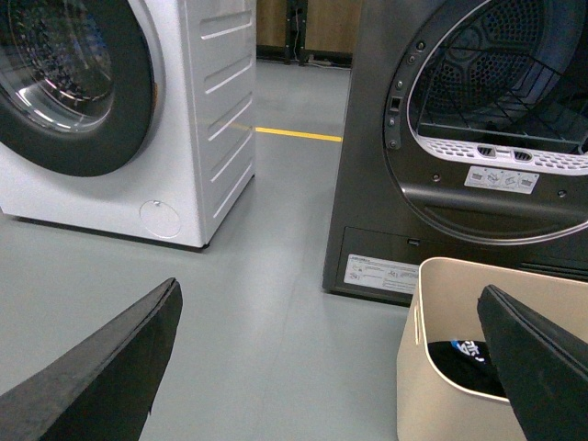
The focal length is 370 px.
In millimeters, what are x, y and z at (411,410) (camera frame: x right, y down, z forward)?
(169, 266, 525)

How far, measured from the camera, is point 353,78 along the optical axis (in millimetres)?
604

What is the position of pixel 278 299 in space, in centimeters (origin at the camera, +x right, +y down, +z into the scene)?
(-3.4, 17.1, 84.8)

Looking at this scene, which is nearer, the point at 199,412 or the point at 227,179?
the point at 199,412

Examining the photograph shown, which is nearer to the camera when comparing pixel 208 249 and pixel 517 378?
pixel 517 378

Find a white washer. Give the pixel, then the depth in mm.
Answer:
(183, 110), 765 mm

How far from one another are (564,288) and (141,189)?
0.902 meters

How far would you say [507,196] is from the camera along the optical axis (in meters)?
0.671

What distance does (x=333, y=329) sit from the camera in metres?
0.777

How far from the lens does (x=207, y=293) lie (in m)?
0.854

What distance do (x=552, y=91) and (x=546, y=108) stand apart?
0.114ft

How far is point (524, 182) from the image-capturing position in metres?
0.656

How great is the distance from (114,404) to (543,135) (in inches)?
34.99

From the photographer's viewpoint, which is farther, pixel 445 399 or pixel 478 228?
pixel 478 228

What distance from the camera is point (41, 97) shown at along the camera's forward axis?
82.9cm

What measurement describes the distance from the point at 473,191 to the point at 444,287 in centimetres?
18.9

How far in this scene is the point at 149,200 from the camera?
902 mm

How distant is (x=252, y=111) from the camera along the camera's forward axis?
111.8 centimetres
